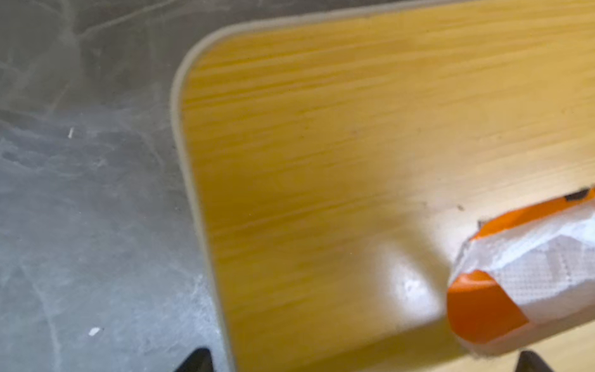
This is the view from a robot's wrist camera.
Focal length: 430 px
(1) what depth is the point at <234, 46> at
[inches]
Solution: around 2.9 in
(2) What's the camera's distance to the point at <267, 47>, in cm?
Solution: around 7.5 cm
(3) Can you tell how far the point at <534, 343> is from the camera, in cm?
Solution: around 10.6 cm
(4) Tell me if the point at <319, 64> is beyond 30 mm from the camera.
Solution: yes
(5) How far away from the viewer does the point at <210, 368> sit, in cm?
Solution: around 10.5 cm
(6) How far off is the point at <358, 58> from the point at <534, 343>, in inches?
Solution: around 3.3 in
